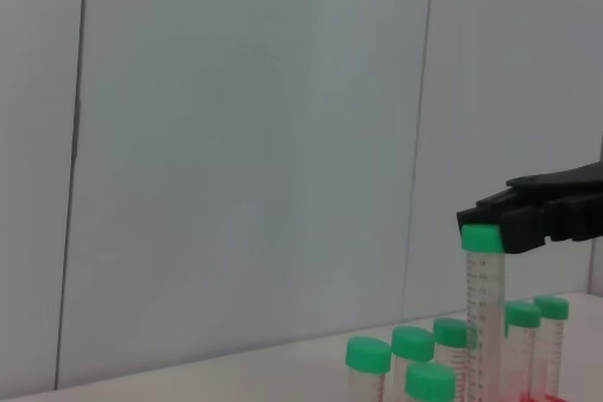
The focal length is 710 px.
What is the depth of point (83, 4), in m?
0.514
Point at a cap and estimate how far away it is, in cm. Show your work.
Position in the image: (367, 354)
Endpoints: (346, 355), (390, 355)
Size in the image = 390 - 346 = 44 px
Physical size ~ 2.1 cm
Depth = focal length * physical size / size in the image = 710 * 2.1 / 44 = 33.9 cm
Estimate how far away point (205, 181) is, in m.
0.592
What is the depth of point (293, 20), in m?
0.626
